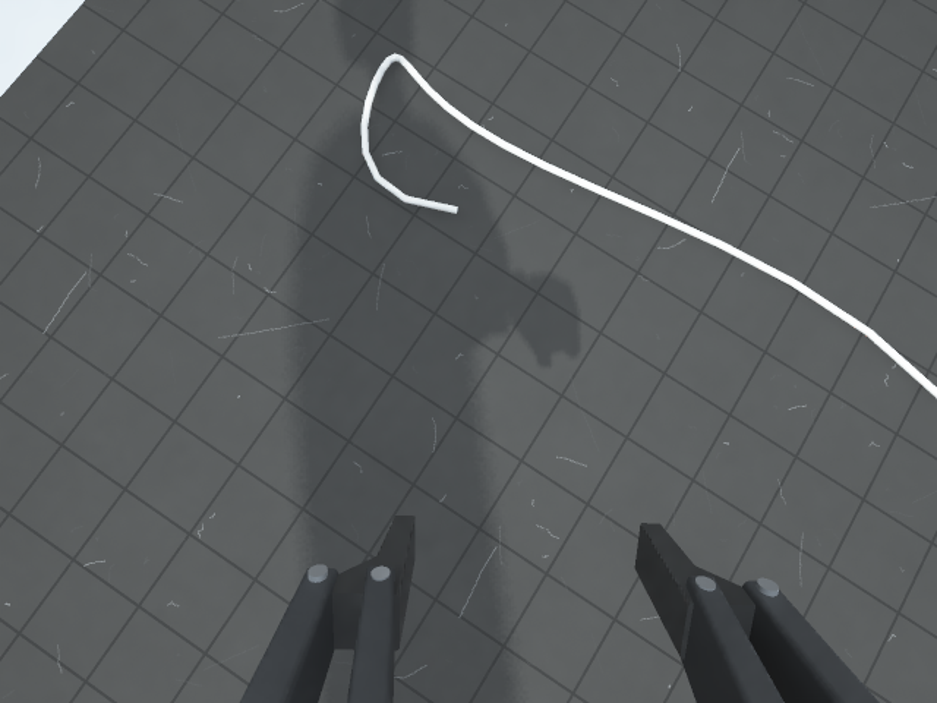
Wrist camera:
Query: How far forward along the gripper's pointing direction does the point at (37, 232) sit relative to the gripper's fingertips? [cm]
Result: about 13.9 centimeters
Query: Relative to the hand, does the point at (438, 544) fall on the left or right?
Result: left
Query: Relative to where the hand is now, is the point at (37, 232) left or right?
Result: left
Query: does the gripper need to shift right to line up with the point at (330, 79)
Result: no
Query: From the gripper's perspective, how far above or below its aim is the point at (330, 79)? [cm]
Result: 17.9 centimeters up
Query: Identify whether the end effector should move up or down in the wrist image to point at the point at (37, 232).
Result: up
